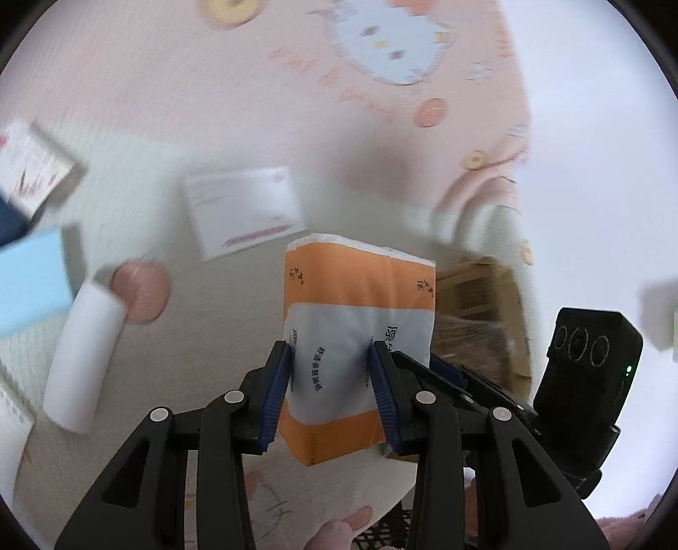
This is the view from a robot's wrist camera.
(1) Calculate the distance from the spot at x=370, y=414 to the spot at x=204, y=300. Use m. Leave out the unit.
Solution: 0.174
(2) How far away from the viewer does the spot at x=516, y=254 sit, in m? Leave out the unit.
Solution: 0.459
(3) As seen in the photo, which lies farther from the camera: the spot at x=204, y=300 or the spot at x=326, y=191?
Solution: spot at x=326, y=191
